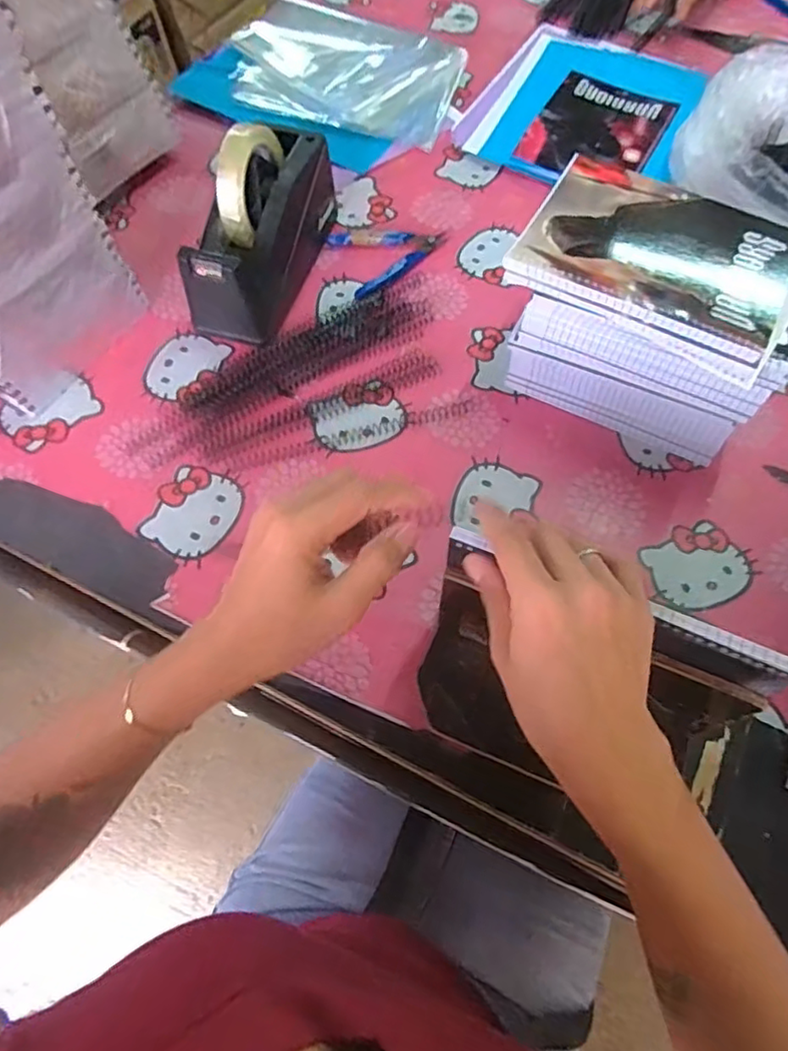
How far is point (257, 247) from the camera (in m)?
0.547
